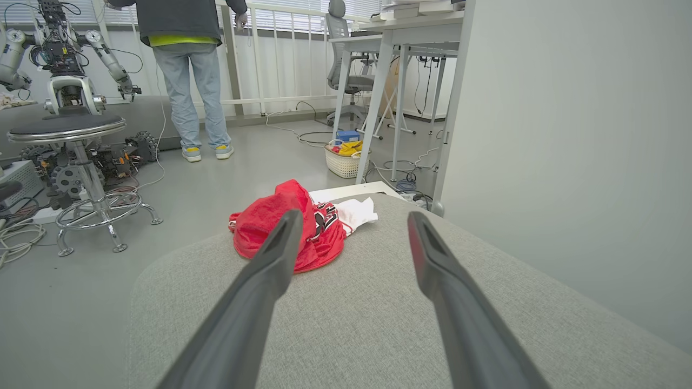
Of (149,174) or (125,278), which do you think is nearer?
(125,278)

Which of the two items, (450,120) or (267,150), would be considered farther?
(267,150)

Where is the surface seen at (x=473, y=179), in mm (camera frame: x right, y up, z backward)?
(333, 36, -687)

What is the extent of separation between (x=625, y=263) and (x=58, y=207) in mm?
1931

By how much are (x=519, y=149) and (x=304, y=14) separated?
2881 mm

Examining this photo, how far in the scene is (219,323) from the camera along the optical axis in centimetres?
6.4

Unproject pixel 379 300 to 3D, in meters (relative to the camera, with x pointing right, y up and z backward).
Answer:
(0.040, -0.127, -0.313)

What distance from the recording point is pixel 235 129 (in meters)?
2.64

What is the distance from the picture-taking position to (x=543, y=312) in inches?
11.82

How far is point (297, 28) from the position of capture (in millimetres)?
2738

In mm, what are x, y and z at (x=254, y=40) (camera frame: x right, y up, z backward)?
(-891, 1503, -2584)

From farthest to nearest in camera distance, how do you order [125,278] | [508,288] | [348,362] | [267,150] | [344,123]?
[344,123]
[267,150]
[125,278]
[508,288]
[348,362]

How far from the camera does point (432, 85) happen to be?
2648 mm

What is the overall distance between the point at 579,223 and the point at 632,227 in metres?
0.08

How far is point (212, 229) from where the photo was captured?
1097 mm

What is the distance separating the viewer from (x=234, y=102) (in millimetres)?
2715

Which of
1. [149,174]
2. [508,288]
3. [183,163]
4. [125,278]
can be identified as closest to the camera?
[508,288]

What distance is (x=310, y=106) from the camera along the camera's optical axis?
10.316 ft

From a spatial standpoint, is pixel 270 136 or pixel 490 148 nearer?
pixel 490 148

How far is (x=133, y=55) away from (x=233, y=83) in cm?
82.8

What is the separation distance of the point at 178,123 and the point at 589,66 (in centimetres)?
192.0

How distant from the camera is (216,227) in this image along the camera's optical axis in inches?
43.74

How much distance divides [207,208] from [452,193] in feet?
3.55
